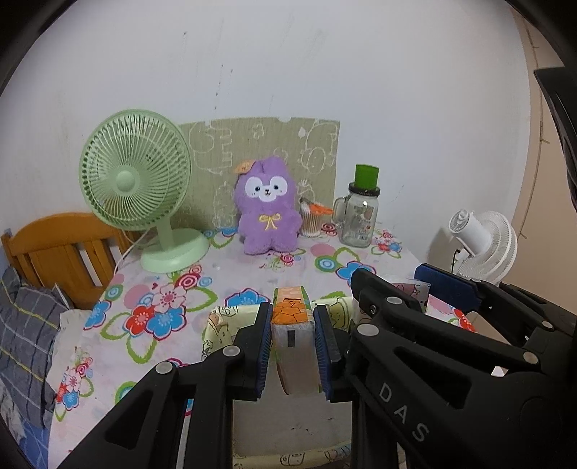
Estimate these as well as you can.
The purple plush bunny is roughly 12.0cm across.
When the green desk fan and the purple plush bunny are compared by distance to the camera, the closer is the green desk fan.
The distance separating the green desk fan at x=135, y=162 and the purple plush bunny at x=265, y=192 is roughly 26.9cm.
